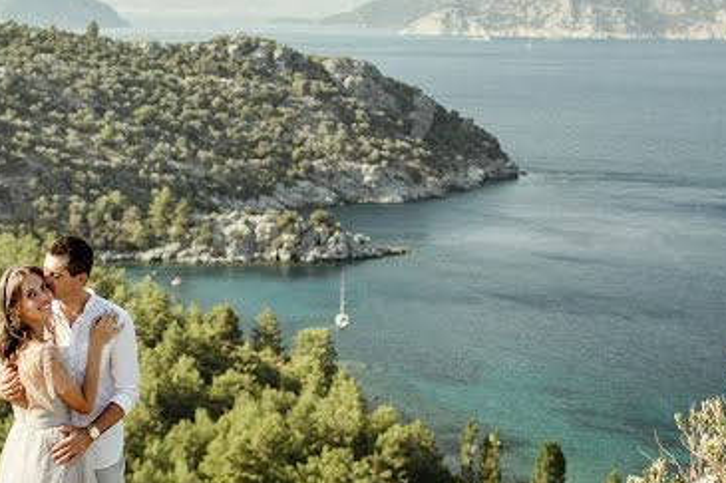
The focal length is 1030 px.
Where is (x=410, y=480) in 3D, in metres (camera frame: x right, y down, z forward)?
(1.50, 7.99, 35.01)

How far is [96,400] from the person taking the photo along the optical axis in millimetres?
6358

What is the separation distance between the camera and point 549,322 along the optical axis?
6222 cm

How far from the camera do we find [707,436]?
1168 centimetres

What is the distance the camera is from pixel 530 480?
39283mm

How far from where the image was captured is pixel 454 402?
163 feet

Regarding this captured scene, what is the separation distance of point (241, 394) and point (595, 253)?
156 ft

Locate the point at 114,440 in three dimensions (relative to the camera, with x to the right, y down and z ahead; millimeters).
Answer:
(-1629, 1299, 6596)

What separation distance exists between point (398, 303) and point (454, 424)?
20628 mm

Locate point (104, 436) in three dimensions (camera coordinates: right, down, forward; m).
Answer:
(-1.68, 1.27, 6.55)

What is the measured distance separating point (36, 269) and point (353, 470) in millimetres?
24241

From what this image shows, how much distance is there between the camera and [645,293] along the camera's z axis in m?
67.6

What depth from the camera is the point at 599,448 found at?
144 feet

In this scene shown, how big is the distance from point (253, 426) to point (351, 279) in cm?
4341

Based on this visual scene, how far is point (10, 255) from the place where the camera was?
162ft

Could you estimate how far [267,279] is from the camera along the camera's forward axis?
7466 centimetres
